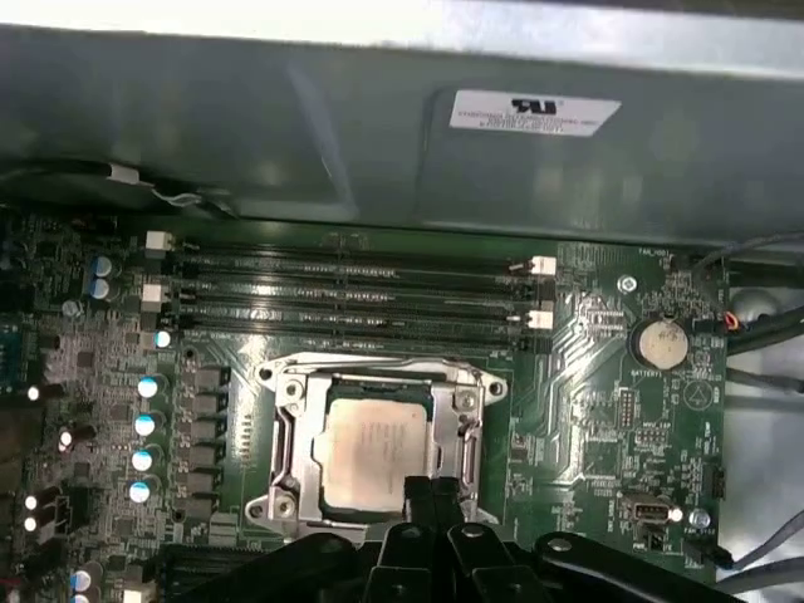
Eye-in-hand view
lens-to-green motherboard distance (centimeters): 20.4
lens-to-cpu cover distance (centimeters): 20.1
lens-to-coin battery distance (centimeters): 19.9
the coin battery breadth (centimeters): 2.2
